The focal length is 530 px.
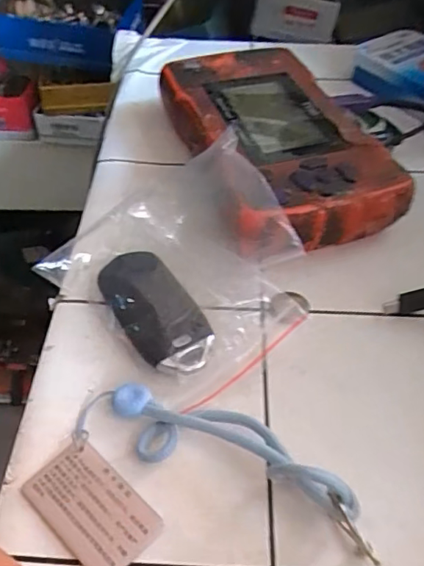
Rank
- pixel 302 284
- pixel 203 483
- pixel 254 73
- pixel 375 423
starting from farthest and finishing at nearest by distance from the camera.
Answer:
pixel 254 73 > pixel 302 284 > pixel 375 423 > pixel 203 483

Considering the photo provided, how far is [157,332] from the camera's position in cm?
23.8

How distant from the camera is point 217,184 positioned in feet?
0.908

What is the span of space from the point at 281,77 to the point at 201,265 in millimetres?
165

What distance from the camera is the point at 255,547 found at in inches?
7.52

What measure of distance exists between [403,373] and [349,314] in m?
0.039

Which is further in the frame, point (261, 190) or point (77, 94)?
point (77, 94)

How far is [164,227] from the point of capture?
0.878 feet

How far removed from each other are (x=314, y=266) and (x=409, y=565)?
0.146 meters

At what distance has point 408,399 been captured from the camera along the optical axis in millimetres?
236

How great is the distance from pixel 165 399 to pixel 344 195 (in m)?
0.135

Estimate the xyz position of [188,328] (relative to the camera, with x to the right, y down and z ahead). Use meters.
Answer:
(-0.011, 0.021, 0.241)

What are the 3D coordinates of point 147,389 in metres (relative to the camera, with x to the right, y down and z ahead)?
(-0.028, 0.045, 0.227)

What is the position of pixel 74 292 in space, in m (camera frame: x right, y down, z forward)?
(-0.069, 0.005, 0.265)

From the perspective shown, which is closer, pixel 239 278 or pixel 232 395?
pixel 232 395

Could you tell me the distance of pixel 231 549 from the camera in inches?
7.50

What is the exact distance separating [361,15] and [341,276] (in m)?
0.583

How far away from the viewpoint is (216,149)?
282mm

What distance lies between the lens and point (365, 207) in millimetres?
277

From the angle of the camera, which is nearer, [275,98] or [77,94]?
[275,98]

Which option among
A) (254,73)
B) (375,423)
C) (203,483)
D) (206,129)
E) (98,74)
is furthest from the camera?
(98,74)

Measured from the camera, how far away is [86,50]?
1.877 feet

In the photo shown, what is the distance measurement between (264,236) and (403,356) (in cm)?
8.6
